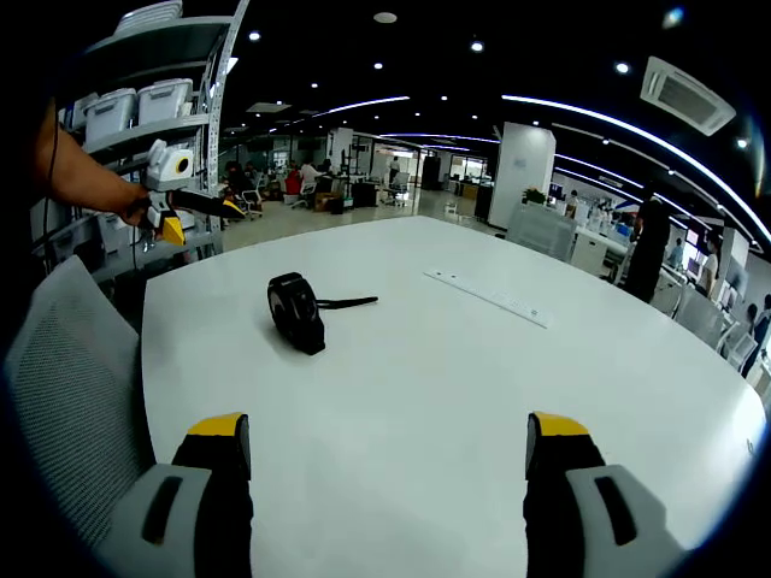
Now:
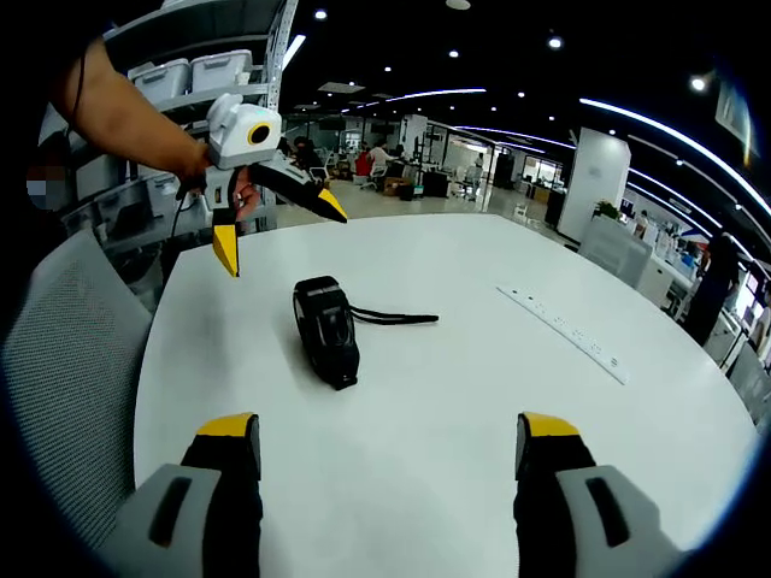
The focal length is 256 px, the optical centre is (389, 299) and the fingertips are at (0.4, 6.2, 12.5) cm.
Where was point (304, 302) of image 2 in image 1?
[279, 291]
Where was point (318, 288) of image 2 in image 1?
[288, 280]
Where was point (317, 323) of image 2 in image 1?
[291, 303]
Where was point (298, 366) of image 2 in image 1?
[277, 345]
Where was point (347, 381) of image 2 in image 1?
[318, 346]
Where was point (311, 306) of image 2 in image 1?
[285, 292]
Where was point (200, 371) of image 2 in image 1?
[196, 364]
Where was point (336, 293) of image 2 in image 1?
[302, 281]
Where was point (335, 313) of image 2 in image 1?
[305, 292]
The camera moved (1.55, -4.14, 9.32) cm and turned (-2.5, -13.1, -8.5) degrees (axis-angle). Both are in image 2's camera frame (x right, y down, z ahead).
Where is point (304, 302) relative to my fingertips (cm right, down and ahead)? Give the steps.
In image 1: (279, 291)
Lens distortion: too large to triangulate
Estimated depth ≈ 22.1 cm
Right of the camera ≈ -7.7 cm
Down from the camera ≈ 0.3 cm
From the fingertips = (right, down, depth) - fingertips = (-7.7, 0.3, 22.1) - (0.4, 6.2, 12.5) = (-8.1, -5.9, 9.6) cm
Would the fingertips close on that exact spot? no
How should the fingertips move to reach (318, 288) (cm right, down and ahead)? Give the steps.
In image 1: (288, 280)
Lens distortion: too large to triangulate
Estimated depth ≈ 22.9 cm
Right of the camera = (x - centre x) × depth / focal length = (318 - 389) × 22.9 / 256 = -6.4 cm
Down from the camera = (y - centre y) × depth / focal length = (288 - 299) × 22.9 / 256 = -1.0 cm
From the fingertips = (right, down, depth) - fingertips = (-6.4, -1.0, 22.9) - (0.4, 6.2, 12.5) = (-6.8, -7.2, 10.4) cm
Would the fingertips close on that exact spot? no
